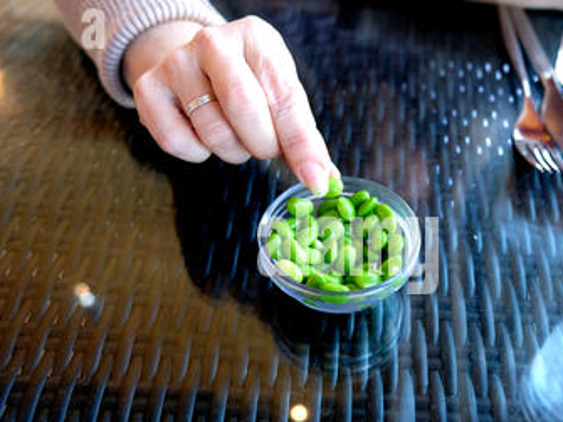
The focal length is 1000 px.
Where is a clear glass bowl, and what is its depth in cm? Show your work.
Location: (333, 296)
Edge pixels: (259, 261), (419, 241)
Apparent span = sqrt((419 - 259)^2 + (261 - 241)^2) = 161 px
Physical span ≈ 9.4 cm
Distance = focal length * physical span / apparent span = 1000 * 9.4 / 161 = 58.4 cm
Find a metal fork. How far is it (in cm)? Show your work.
Location: (528, 115)
Edge pixels: (499, 5), (547, 172)
Apparent span = sqrt((547 - 499)^2 + (172 - 5)^2) = 174 px
Physical span ≈ 12.2 cm
Distance = focal length * physical span / apparent span = 1000 * 12.2 / 174 = 70.1 cm
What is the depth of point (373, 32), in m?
0.82
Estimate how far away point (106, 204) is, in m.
0.65
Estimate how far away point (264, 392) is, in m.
0.56
